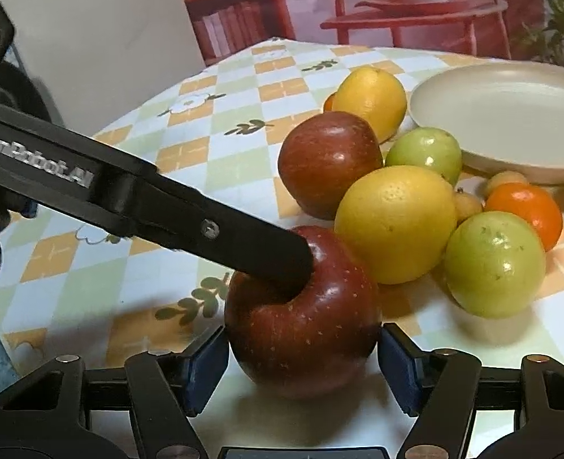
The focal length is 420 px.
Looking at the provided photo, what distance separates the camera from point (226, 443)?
16.4 cm

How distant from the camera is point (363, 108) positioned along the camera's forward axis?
0.294 m

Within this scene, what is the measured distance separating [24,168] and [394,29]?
37.38 inches

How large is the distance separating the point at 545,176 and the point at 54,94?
141.7cm

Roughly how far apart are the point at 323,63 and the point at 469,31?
575mm

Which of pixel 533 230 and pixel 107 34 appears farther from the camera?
pixel 107 34

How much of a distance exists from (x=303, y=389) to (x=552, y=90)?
13.81 inches

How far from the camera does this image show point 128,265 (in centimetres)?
27.7

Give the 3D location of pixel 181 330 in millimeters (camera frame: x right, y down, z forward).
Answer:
(-55, 55, 221)

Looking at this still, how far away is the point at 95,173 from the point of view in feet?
0.307

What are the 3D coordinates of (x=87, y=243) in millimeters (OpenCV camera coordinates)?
(-156, 11, 313)

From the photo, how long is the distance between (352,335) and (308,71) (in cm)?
44.1

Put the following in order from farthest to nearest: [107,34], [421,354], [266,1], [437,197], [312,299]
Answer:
[107,34], [266,1], [437,197], [312,299], [421,354]

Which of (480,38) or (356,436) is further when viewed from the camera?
(480,38)

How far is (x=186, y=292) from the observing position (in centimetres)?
24.4

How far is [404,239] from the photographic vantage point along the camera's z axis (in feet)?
0.583

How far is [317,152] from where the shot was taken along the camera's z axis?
22.0 cm

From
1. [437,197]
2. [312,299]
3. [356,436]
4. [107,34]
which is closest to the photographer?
[312,299]

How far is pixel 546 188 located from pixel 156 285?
255 mm

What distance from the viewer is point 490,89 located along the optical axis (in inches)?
13.32

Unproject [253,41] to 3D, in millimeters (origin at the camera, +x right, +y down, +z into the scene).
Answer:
(-67, -418, 875)

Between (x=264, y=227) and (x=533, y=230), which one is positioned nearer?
(x=264, y=227)

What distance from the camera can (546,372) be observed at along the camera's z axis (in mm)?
76
